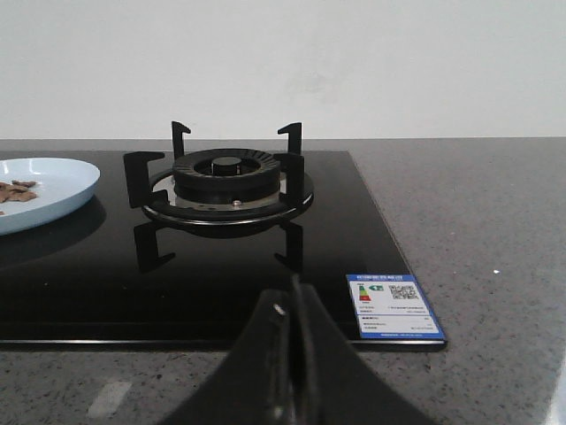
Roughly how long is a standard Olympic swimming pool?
A standard Olympic swimming pool is 50 metres long.

Depth to the spot at pixel (28,372), please.
228 mm

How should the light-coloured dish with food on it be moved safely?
Keep it level and hold it by the rim so the food doesn't slide off.

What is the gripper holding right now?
Nothing that can be seen

Work out how far the spot at (54,190) is from the camera's viewpoint.
465 mm

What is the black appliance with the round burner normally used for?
Heating and cooking food

